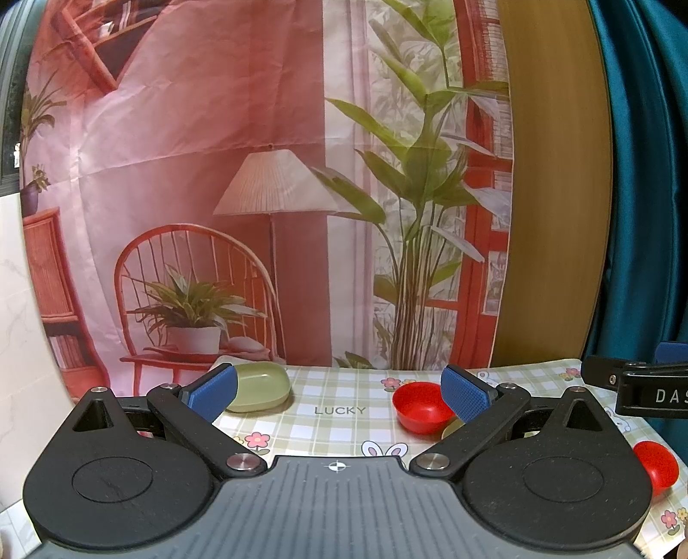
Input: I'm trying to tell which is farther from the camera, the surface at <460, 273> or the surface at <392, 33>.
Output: surface at <460, 273>
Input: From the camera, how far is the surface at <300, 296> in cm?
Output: 67.6
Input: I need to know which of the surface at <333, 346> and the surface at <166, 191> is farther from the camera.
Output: surface at <333, 346>
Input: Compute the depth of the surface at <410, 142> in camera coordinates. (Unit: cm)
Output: 54.2
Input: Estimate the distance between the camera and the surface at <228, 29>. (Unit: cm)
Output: 43.3
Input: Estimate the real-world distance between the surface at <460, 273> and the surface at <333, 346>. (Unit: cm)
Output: 33.3
